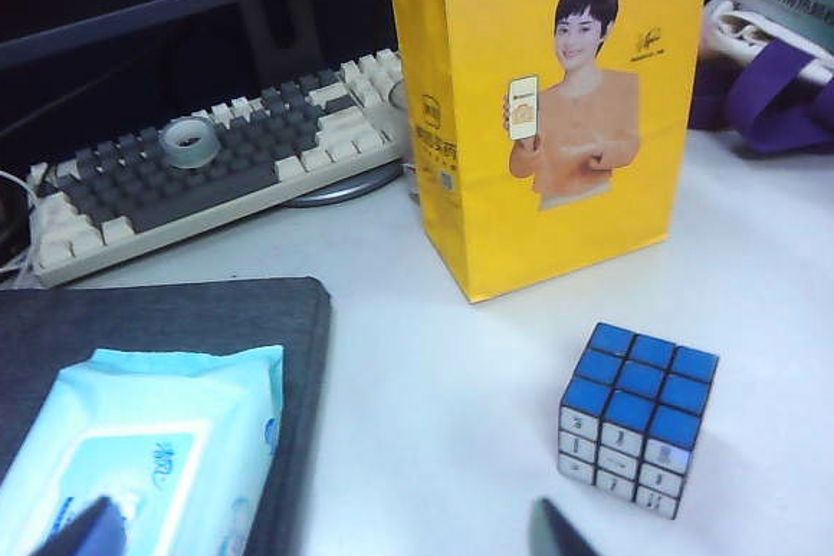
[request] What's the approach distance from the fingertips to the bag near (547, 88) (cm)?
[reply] Estimated 29.3 cm.
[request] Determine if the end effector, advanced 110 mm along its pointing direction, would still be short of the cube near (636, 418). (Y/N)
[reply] Y
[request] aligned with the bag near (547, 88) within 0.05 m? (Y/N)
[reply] N
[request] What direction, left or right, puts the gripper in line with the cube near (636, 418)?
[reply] Going by the photo, right.
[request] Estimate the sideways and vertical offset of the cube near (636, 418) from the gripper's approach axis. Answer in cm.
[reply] Shift 11.8 cm right and 12.7 cm down.
